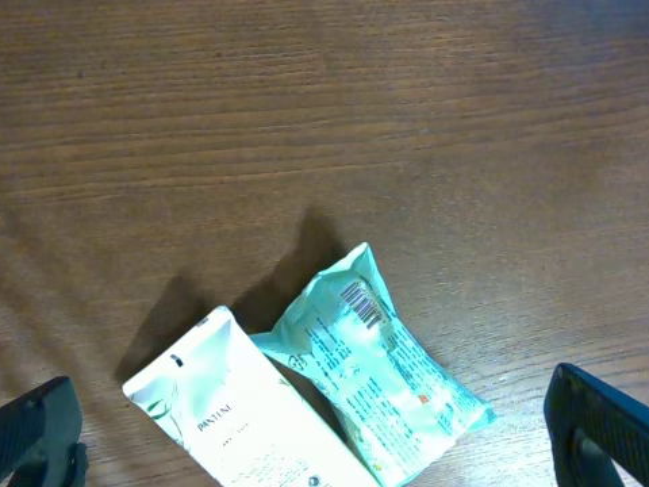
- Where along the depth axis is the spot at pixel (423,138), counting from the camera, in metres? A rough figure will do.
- 0.24 metres
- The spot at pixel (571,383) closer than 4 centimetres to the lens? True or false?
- False
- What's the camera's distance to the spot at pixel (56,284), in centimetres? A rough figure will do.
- 22 centimetres
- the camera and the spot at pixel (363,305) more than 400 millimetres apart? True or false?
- False
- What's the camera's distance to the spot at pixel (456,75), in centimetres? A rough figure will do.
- 24 centimetres
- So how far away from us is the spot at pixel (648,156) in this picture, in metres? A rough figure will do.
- 0.27 metres
